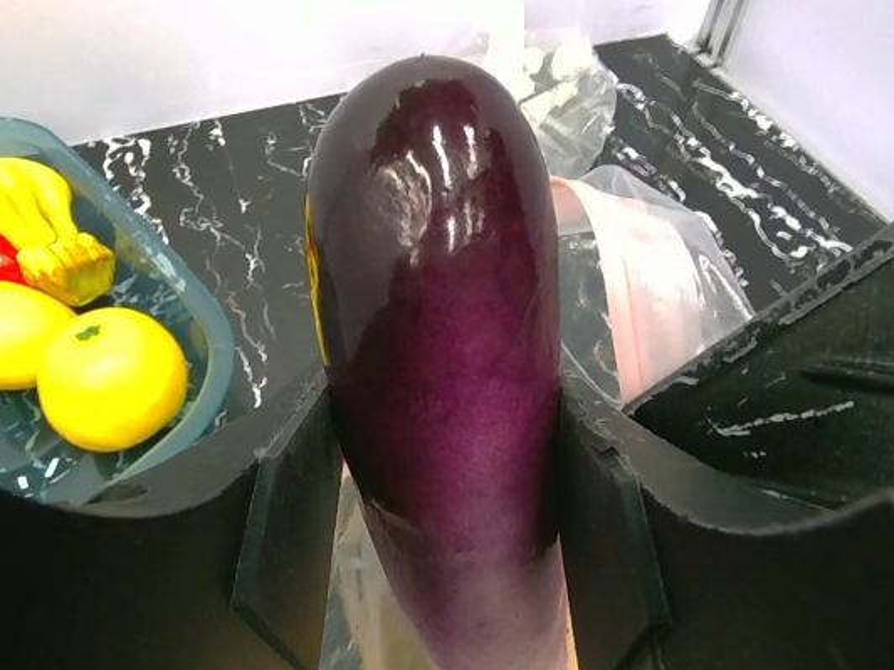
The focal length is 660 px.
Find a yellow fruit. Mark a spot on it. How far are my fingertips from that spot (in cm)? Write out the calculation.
Where the fingertips would meet: pixel (451, 386), depth ≈ 14.9 cm
Yellow fruit: pixel (111, 370), depth ≈ 35.1 cm
Ahead = object depth - fingertip depth = 35.1 - 14.9 = 20.2 cm
Right of the fingertips ≈ -18.6 cm
Down from the fingertips ≈ 1.8 cm
Total distance = √(ahead² + right² + down²) = √(20.2² + (-18.6)² + 1.8²) = 27.5 cm
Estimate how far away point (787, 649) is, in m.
0.051
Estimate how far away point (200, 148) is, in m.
0.585
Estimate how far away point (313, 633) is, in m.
0.119
